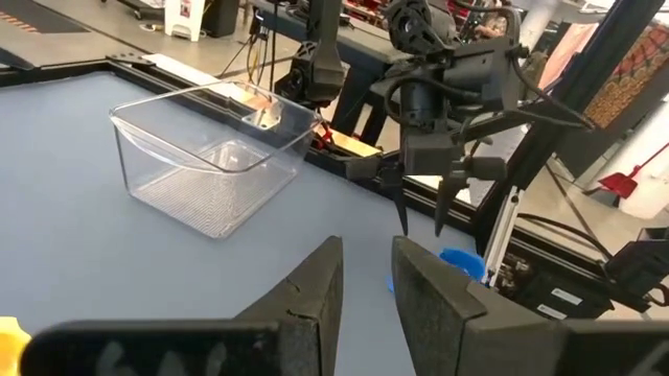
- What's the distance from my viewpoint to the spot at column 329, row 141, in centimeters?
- That's 63.6 centimeters.
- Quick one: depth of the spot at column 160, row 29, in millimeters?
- About 3494 millimeters.
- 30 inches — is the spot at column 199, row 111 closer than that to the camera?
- yes
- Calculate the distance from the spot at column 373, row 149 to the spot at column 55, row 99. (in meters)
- Roughly 0.534 meters in a straight line.
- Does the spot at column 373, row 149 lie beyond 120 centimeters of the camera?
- no
